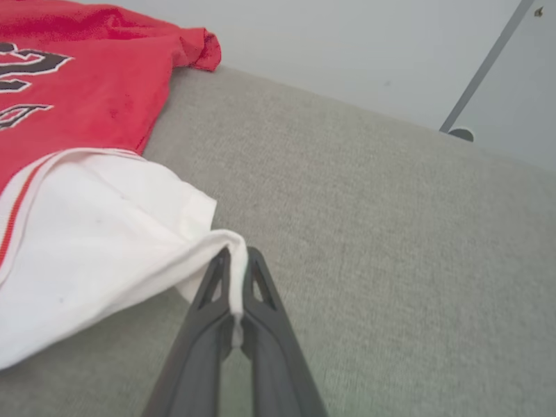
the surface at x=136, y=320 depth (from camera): 15.0 cm
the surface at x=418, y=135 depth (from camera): 33.1 cm
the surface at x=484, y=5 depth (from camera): 43.1 cm
